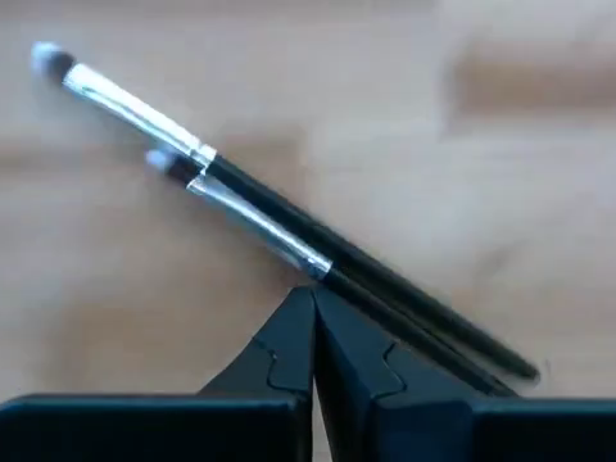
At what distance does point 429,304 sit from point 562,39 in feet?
0.265

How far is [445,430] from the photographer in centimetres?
4.0

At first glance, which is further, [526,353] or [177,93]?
[526,353]

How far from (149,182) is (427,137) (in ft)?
0.243

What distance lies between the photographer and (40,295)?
10.1 centimetres

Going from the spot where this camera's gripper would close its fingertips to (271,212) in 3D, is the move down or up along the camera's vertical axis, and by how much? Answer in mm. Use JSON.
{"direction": "up", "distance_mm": 25}

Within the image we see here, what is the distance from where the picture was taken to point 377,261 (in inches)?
4.43

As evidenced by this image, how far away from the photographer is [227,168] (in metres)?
0.103

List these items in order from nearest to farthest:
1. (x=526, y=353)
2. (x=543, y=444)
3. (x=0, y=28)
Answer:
(x=543, y=444), (x=0, y=28), (x=526, y=353)

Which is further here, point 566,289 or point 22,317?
point 566,289

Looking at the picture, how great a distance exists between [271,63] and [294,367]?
0.252ft

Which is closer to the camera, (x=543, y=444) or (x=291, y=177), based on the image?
(x=543, y=444)

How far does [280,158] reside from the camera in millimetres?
107

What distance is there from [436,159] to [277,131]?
0.044m

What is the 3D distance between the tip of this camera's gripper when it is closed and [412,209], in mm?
39

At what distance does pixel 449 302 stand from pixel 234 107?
0.078 metres

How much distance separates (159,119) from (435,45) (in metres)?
0.074

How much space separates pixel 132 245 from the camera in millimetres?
104

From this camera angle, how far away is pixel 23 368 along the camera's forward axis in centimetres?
10.2

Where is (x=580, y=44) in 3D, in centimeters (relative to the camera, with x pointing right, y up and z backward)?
(7.4, 5.1, -12.0)

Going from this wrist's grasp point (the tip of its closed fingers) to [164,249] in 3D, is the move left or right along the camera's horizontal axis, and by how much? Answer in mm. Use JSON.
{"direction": "left", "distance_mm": 37}

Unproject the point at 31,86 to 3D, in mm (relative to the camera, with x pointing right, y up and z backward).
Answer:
(-70, 36, -98)

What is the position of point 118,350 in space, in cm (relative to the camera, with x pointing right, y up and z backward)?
(-5.0, -3.2, -10.6)

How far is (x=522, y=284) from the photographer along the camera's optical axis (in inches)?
4.77

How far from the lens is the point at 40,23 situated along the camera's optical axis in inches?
3.79

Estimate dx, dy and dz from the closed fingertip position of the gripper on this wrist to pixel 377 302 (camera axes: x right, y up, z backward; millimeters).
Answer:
(19, 1, -3)

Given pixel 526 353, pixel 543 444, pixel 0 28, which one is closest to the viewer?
pixel 543 444
